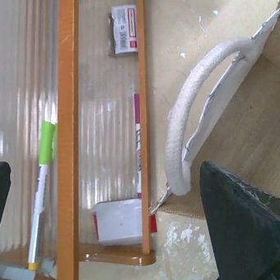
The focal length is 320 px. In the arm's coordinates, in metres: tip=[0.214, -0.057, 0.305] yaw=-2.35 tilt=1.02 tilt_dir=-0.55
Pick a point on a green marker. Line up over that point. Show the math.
Green marker: at (42, 188)
Spot straight below the gripper: (189, 165)
Gap right in the image ≈ -0.115 m
Gap up in the image ≈ -0.021 m
Image right, in the arm's axes = (cos(yaw), sin(yaw)) = (cos(-2.35), sin(-2.35)) = (-0.703, -0.711)
Image up, in the arm's axes = (-sin(yaw), cos(yaw)) = (0.711, -0.703)
Move = gap right * image right + gap up * image up = -0.115 * (-0.703, -0.711) + (-0.021) * (0.711, -0.703) = (0.066, 0.097) m
New position = tip + move = (0.214, -0.057) + (0.066, 0.097) = (0.280, 0.040) m
Distance to move = sqrt(0.066^2 + 0.097^2) = 0.117 m
Lined up to begin with (within 0.02 m)? 0.117 >= 0.02, so no
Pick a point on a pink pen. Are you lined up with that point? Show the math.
Pink pen: at (137, 138)
Spot straight below the gripper: (189, 165)
Gap right in the image ≈ -0.068 m
Gap up in the image ≈ 0.036 m
Image right, in the arm's axes = (cos(yaw), sin(yaw)) = (cos(-2.35), sin(-2.35)) = (-0.703, -0.711)
Image up, in the arm's axes = (-sin(yaw), cos(yaw)) = (0.711, -0.703)
Move = gap right * image right + gap up * image up = -0.068 * (-0.703, -0.711) + 0.036 * (0.711, -0.703) = (0.073, 0.023) m
New position = tip + move = (0.214, -0.057) + (0.073, 0.023) = (0.287, -0.034) m
Distance to move = sqrt(0.073^2 + 0.023^2) = 0.077 m
Lined up (within 0.02 m)? 0.077 >= 0.02, so no
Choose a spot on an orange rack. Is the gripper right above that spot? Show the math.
Orange rack: at (69, 80)
Spot straight below the gripper: (189, 165)
Gap right in the image ≈ -0.089 m
Gap up in the image ≈ 0.082 m
Image right, in the arm's axes = (cos(yaw), sin(yaw)) = (cos(-2.35), sin(-2.35)) = (-0.703, -0.711)
Image up, in the arm's axes = (-sin(yaw), cos(yaw)) = (0.711, -0.703)
Move = gap right * image right + gap up * image up = -0.089 * (-0.703, -0.711) + 0.082 * (0.711, -0.703) = (0.121, 0.006) m
New position = tip + move = (0.214, -0.057) + (0.121, 0.006) = (0.335, -0.051) m
Distance to move = sqrt(0.121^2 + 0.006^2) = 0.121 m
Lined up (within 0.02 m)? 0.121 >= 0.02, so no
